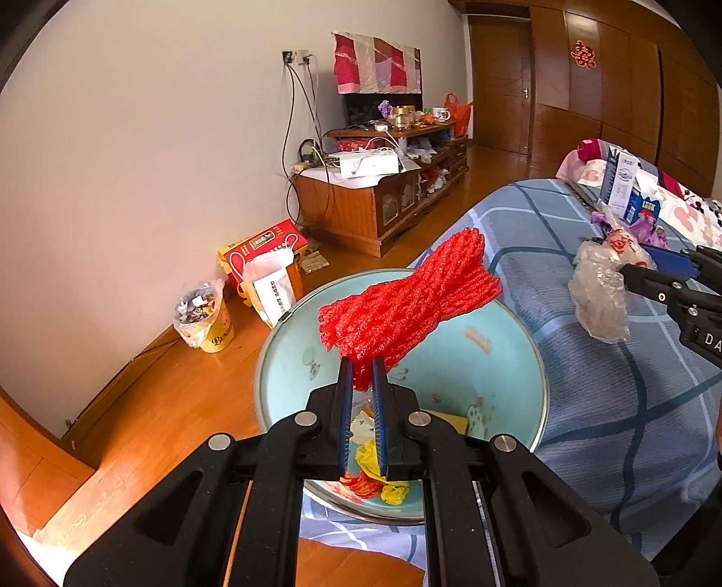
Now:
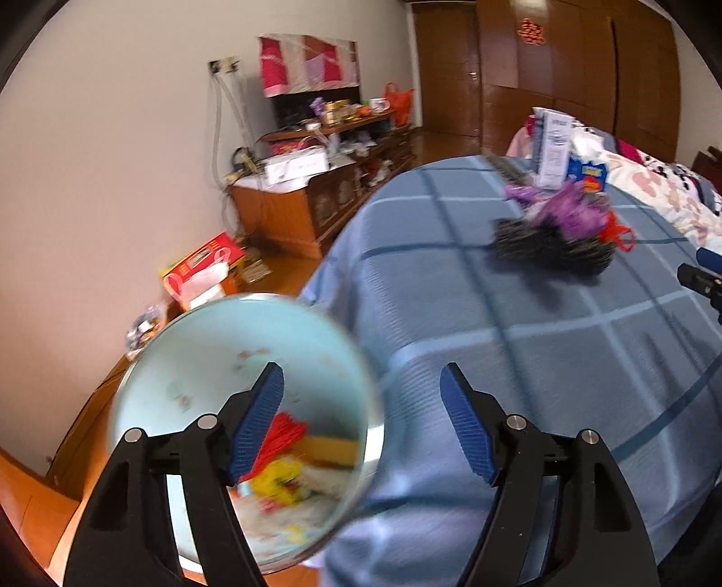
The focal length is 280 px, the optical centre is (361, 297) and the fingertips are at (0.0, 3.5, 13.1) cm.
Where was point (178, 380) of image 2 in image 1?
[314, 348]
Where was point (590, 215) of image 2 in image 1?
[659, 243]
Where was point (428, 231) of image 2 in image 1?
[541, 239]
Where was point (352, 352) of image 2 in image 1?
[517, 324]
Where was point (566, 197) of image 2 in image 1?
[642, 228]
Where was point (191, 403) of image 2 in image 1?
[318, 370]
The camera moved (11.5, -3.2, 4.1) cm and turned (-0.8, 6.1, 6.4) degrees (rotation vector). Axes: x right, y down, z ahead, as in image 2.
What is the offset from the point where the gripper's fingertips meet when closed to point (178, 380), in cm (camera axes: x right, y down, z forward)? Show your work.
Same point in image 1: (314, 348)
Lens distortion: too large to triangulate
Estimated depth ≈ 23.1 cm
Right of the camera ≈ -18.7 cm
Down from the camera ≈ 8.5 cm
Offset = (right, down, depth) - fingertips = (-18.7, 8.5, 23.1) - (0.0, 3.5, 13.1) = (-18.7, 5.0, 10.0) cm
If I closed now, would that point be between the fingertips? no
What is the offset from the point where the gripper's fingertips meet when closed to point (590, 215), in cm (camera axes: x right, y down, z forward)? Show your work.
Same point in image 1: (659, 243)
Lens distortion: too large to triangulate
Estimated depth ≈ 14.4 cm
Right of the camera ≈ 16.5 cm
Down from the camera ≈ -5.9 cm
Offset = (right, down, depth) - fingertips = (16.5, -5.9, 14.4) - (0.0, 3.5, 13.1) = (16.5, -9.4, 1.3) cm
If I closed now, would that point be between the fingertips? no
